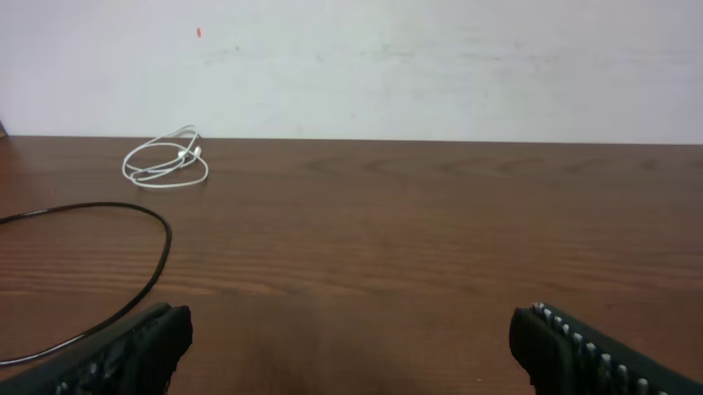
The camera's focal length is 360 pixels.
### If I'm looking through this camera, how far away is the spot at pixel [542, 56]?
54.6cm

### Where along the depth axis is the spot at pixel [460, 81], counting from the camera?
56.4cm

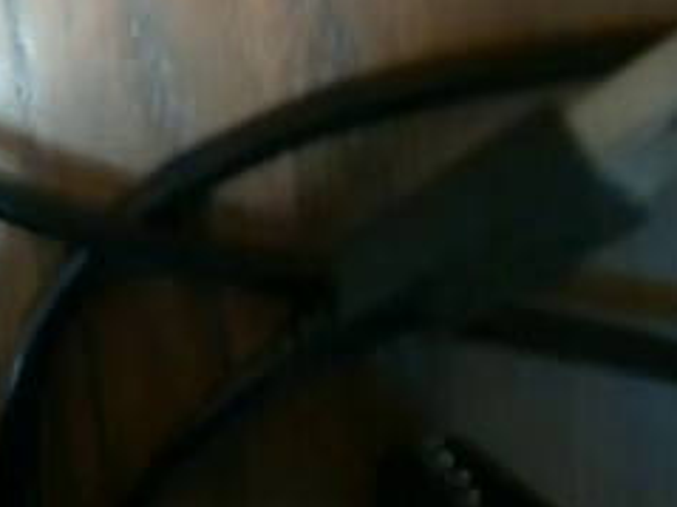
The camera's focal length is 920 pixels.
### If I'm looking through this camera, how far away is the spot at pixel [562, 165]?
9.1cm

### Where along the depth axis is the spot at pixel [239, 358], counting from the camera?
9.7cm

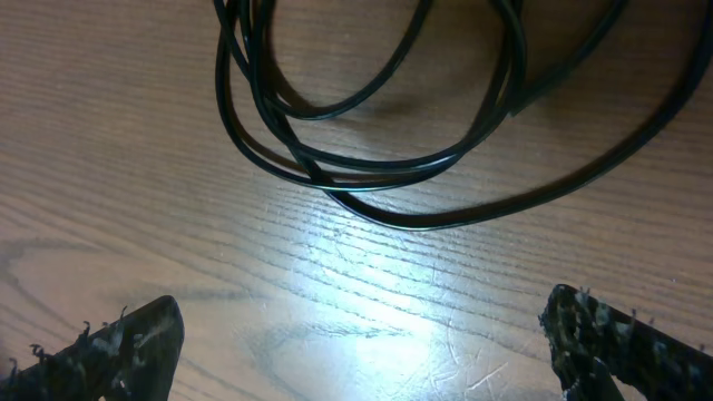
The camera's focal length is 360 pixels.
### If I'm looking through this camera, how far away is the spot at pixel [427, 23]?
15.1cm

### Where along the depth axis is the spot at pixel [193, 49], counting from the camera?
18.2cm

